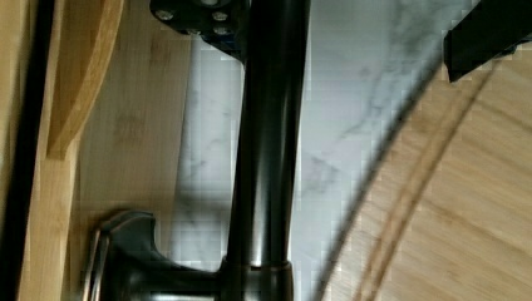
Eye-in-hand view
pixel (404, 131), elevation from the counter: 1.6 cm
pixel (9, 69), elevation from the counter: 13.2 cm
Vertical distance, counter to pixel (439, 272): 1.5 cm
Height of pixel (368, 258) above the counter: 1.6 cm
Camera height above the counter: 22.2 cm
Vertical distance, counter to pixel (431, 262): 1.5 cm
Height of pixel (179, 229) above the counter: 0.0 cm
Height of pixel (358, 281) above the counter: 1.6 cm
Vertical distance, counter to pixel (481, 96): 1.5 cm
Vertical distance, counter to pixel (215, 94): 0.0 cm
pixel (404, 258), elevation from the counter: 1.6 cm
